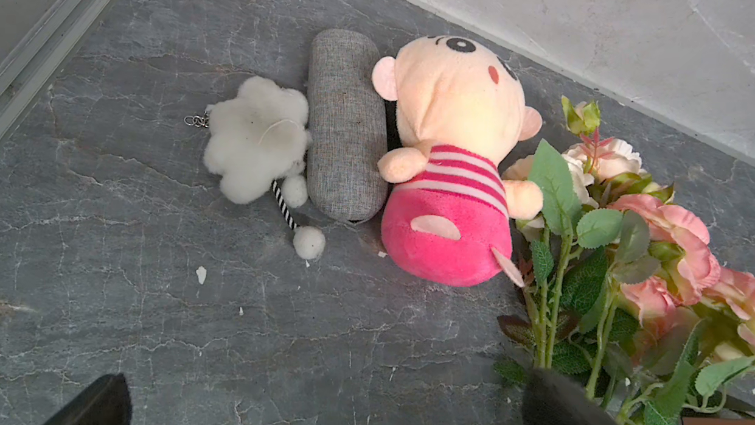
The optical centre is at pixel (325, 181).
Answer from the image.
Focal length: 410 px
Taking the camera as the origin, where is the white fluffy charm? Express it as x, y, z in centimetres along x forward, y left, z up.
(28.3, 4.9, 2.1)

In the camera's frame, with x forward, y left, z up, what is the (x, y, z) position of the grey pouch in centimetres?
(30.5, -1.4, 3.2)

